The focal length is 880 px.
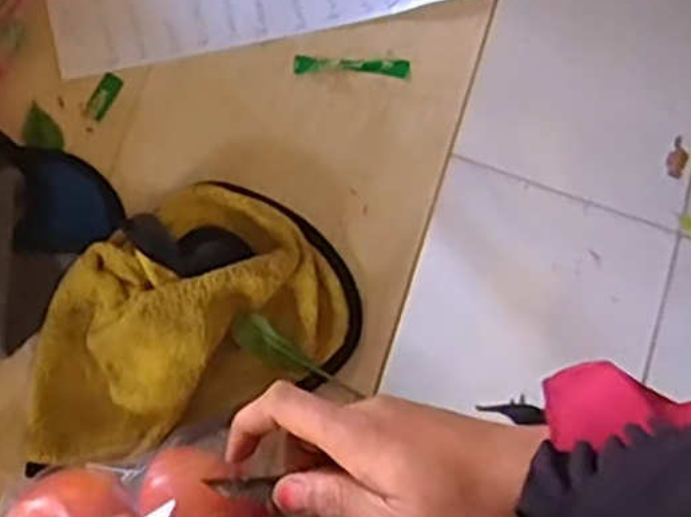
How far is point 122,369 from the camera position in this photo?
451 millimetres

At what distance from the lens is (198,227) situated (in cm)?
46.6

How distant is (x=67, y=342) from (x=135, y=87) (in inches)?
5.91

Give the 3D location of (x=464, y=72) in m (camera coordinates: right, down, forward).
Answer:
(0.070, -0.111, 0.531)

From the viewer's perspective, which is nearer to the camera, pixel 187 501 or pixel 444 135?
pixel 187 501

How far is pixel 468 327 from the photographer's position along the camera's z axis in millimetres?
1298

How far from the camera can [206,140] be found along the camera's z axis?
488mm

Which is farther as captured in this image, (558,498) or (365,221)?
(365,221)

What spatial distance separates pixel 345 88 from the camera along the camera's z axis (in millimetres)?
512

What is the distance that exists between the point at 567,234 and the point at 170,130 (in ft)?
3.106

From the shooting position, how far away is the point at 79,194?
0.469 metres

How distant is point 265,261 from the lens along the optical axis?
46.5 cm

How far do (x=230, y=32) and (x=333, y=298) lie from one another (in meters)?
0.166

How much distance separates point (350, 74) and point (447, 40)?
0.063 m

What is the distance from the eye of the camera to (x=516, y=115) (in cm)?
151.0

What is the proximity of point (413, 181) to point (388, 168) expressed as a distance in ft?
0.052

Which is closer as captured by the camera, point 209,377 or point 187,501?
point 187,501

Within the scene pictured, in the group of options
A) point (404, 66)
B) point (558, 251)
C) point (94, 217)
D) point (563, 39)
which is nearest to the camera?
point (94, 217)

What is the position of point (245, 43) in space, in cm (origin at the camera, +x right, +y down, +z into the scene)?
(-5.8, -12.6, 50.3)

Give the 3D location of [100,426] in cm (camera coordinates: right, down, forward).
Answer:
(-12.9, 8.9, 45.7)

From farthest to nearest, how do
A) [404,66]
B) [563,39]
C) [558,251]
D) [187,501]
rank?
[563,39] → [558,251] → [404,66] → [187,501]

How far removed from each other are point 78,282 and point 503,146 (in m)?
1.155

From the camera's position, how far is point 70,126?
1.574ft
